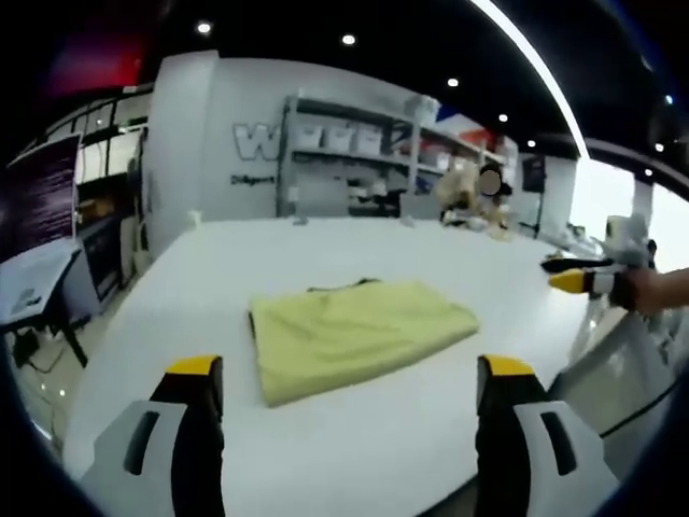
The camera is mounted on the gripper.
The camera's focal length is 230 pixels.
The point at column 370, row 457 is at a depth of 0.107 m.
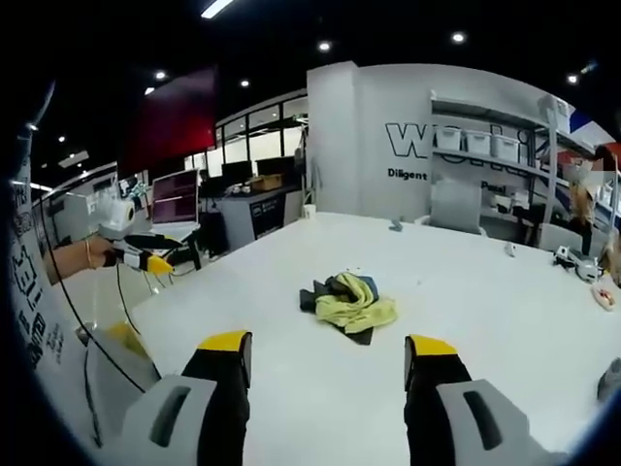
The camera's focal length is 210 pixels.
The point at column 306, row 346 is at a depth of 0.383 m.
